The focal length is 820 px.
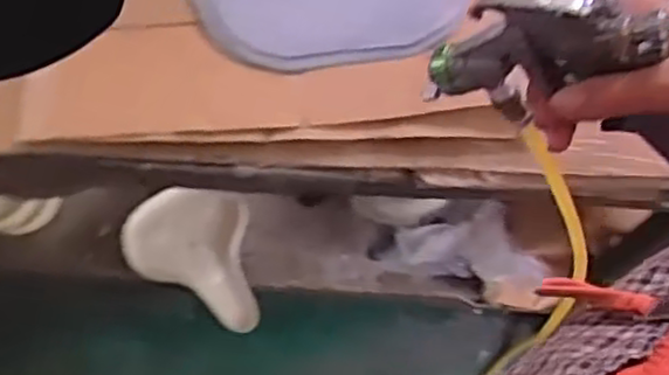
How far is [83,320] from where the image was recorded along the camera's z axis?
146.2cm

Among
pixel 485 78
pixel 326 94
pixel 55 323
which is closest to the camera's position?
pixel 485 78

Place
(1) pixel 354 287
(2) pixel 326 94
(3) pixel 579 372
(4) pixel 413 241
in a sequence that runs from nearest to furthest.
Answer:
(3) pixel 579 372
(2) pixel 326 94
(4) pixel 413 241
(1) pixel 354 287

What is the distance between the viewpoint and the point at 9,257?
1.305 m

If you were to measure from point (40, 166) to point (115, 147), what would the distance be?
7.8cm

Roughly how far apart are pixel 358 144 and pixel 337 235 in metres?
0.590

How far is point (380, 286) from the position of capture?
129.7 cm

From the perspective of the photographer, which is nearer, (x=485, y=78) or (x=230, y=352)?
(x=485, y=78)

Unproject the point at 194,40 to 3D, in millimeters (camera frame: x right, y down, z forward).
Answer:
(-135, -143, 798)

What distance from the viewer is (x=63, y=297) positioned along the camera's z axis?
1473 mm

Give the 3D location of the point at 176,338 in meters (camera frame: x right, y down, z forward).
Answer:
(-0.282, 0.268, 1.468)

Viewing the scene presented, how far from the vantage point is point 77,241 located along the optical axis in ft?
4.413

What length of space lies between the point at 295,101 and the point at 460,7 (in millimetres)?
180

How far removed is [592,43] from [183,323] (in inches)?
47.10

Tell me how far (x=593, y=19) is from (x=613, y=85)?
0.113 feet

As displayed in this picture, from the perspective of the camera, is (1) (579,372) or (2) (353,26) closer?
(1) (579,372)

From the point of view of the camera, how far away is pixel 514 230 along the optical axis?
1175 mm

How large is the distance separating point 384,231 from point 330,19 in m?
0.536

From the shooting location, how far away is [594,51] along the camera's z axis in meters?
0.411

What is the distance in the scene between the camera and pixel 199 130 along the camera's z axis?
0.769 meters

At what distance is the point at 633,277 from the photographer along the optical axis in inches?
13.64

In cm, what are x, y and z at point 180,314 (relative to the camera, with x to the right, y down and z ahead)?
(-27.9, 23.1, 149.3)
